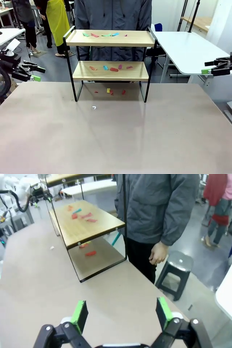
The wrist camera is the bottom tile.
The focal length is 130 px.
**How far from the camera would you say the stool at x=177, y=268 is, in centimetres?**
107.4cm from the camera.

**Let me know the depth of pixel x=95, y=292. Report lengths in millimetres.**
Depth: 424mm.

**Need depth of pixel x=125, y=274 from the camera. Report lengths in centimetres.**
Depth: 47.2cm.

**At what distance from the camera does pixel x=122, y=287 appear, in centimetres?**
The camera is 43.3cm from pixel x=122, y=287.

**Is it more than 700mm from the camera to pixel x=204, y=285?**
yes

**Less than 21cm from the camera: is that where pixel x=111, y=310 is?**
no

